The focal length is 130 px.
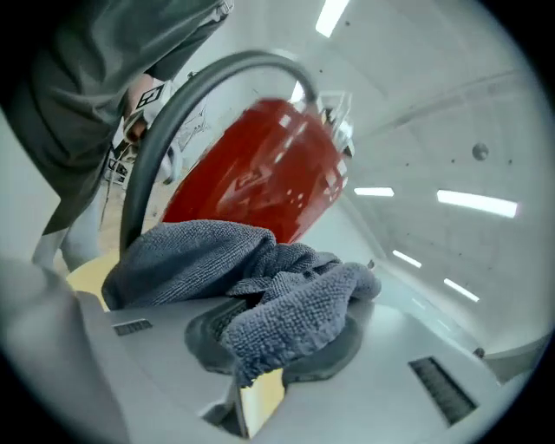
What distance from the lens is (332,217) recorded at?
455.0 centimetres

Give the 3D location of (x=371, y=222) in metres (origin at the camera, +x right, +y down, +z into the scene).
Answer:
(3.665, 0.094, 4.334)

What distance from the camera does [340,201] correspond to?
4.47m

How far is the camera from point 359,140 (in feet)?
8.09

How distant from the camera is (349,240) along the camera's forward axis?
4707 millimetres

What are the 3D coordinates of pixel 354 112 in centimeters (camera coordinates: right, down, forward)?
(159.3, -216.4, 195.9)

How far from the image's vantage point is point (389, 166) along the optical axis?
250.6cm

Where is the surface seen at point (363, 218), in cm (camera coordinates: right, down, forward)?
(327.7, -3.7, 431.5)

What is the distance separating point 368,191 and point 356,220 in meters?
2.18

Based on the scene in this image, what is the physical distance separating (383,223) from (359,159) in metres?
2.89

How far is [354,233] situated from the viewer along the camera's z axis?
184.16 inches

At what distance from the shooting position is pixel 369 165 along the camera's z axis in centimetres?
305.7

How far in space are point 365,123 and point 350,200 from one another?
8.827 ft

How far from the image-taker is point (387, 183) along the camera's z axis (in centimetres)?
300.0

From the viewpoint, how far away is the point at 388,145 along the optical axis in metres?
2.09
